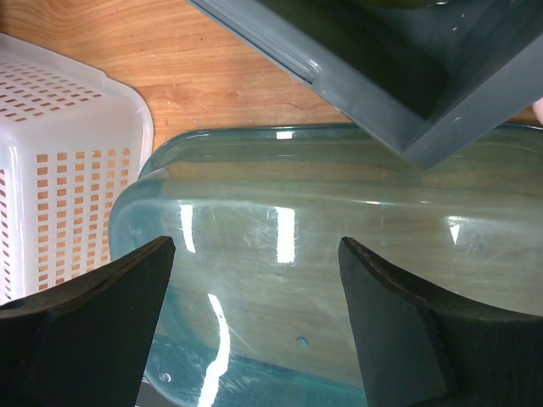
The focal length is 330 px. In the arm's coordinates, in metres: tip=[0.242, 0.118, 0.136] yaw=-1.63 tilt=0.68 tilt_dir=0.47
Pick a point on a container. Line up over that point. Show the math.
Container: at (257, 205)
Spot straight below the gripper: (285, 216)
Error right in the image ~ -0.017 m
Error up in the image ~ 0.005 m
Image right, in the arm's axes = (cos(yaw), sin(yaw)) = (cos(-1.63), sin(-1.63)) = (-0.059, -0.998)
Image up, in the arm's axes = (-sin(yaw), cos(yaw)) = (0.998, -0.059)
Move = error right * image right + error up * image up = -0.017 * (-0.059, -0.998) + 0.005 * (0.998, -0.059) = (0.006, 0.017) m
New position = tip + move = (0.242, 0.118) + (0.006, 0.017) = (0.248, 0.135) m
Distance to move = sqrt(0.006**2 + 0.017**2) = 0.018 m
Already lined up (within 0.02 m)? 0.018 < 0.02, so yes
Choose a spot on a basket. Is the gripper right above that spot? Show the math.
Basket: at (76, 127)
Spot straight below the gripper: (285, 216)
Error right in the image ~ -0.196 m
Error up in the image ~ 0.041 m
Image right, in the arm's axes = (cos(yaw), sin(yaw)) = (cos(-1.63), sin(-1.63)) = (-0.059, -0.998)
Image up, in the arm's axes = (-sin(yaw), cos(yaw)) = (0.998, -0.059)
Move = error right * image right + error up * image up = -0.196 * (-0.059, -0.998) + 0.041 * (0.998, -0.059) = (0.052, 0.193) m
New position = tip + move = (0.242, 0.118) + (0.052, 0.193) = (0.294, 0.311) m
Distance to move = sqrt(0.052**2 + 0.193**2) = 0.200 m
Lined up (within 0.02 m)? 0.200 >= 0.02, so no
